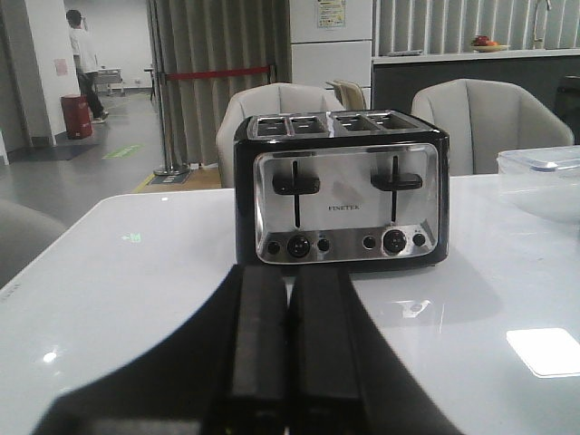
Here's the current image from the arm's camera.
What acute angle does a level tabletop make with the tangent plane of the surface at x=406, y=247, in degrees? 75 degrees.
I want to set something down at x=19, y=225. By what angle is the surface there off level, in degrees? 54 degrees.
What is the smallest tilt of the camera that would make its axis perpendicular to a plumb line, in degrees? 21 degrees.
